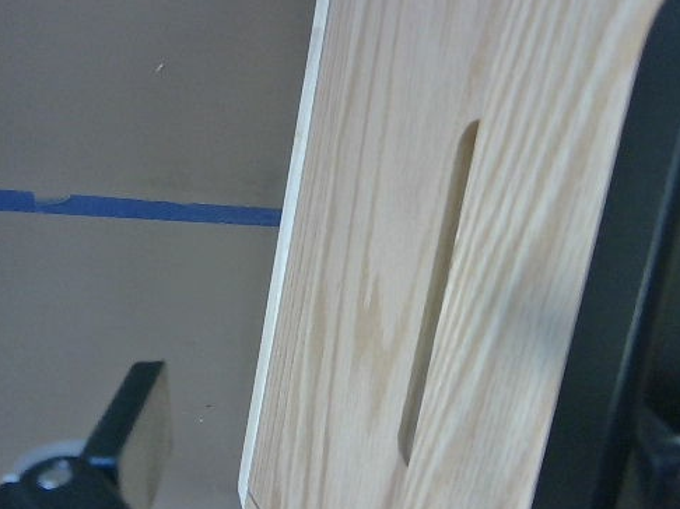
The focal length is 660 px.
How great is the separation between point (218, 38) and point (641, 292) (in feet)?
0.851

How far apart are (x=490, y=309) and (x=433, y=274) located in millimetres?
32

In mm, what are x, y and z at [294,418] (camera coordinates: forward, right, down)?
(322, -22, 80)

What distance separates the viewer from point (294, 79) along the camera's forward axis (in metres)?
0.337

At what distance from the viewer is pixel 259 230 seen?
0.350 m

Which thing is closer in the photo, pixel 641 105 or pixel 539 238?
pixel 641 105

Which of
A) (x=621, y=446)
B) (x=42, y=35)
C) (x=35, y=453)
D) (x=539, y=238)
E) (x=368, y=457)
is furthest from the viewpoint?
(x=35, y=453)

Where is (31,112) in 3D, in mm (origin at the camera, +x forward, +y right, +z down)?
(287, -139, -64)

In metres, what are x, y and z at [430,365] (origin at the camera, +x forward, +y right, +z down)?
(0.225, 0.030, 0.038)

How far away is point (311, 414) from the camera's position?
306 mm

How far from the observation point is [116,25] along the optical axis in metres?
0.293

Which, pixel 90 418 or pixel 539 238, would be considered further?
pixel 90 418

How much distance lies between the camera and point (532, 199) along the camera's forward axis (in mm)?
190

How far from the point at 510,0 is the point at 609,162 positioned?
6.7 cm

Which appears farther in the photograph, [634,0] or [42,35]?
[42,35]

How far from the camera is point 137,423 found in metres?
0.120

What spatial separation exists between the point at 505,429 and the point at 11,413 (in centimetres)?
24.3

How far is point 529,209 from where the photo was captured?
0.191 meters

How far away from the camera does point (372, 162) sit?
271 mm

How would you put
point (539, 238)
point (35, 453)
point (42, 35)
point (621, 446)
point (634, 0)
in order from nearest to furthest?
1. point (621, 446)
2. point (634, 0)
3. point (539, 238)
4. point (42, 35)
5. point (35, 453)

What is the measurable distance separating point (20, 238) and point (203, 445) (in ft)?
0.496

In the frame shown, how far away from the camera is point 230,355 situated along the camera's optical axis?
1.183ft

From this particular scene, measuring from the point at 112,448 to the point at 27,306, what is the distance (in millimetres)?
227
